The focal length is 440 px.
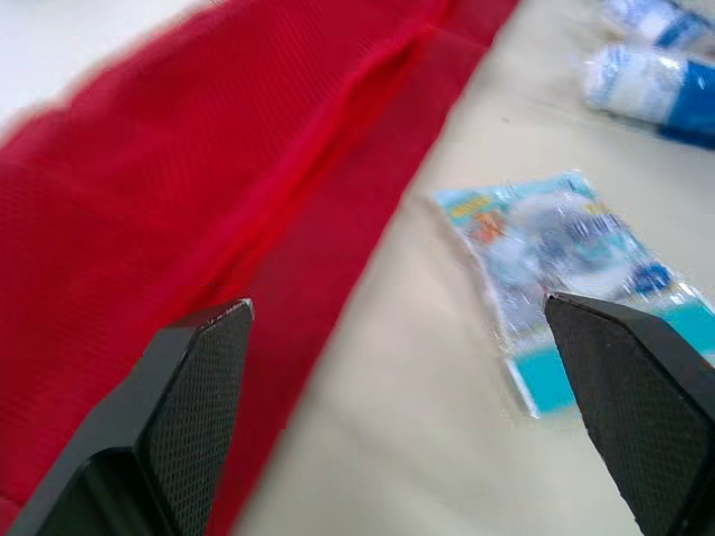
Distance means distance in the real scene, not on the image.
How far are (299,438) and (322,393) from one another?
0.051 feet

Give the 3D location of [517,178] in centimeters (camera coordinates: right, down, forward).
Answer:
(7.6, -4.3, 21.0)

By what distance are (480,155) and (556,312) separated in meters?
0.136

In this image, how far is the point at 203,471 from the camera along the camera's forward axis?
7.0cm

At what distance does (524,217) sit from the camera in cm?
18.3

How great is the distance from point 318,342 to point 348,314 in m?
0.017

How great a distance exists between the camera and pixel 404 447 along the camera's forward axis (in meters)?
0.135

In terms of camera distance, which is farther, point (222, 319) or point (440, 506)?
point (440, 506)

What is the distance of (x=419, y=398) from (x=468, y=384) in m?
0.018

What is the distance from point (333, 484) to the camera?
12.7cm

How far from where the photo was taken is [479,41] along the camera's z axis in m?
0.271

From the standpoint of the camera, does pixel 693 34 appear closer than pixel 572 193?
No

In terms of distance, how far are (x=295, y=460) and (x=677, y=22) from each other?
12.35 inches

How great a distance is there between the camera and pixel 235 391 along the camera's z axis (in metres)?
0.090

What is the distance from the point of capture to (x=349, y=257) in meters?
0.170

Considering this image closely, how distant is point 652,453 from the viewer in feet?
0.218

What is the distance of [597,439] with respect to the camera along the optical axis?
82 millimetres

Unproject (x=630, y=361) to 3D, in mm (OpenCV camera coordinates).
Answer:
(44, 15, 71)

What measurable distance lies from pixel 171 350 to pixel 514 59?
27.7 centimetres

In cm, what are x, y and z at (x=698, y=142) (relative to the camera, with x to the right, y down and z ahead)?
(18.1, -6.7, 23.2)

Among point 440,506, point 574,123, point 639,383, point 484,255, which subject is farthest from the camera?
point 574,123

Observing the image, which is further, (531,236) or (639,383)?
(531,236)

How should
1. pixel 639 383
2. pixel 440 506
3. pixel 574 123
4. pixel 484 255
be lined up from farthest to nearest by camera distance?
pixel 574 123
pixel 484 255
pixel 440 506
pixel 639 383
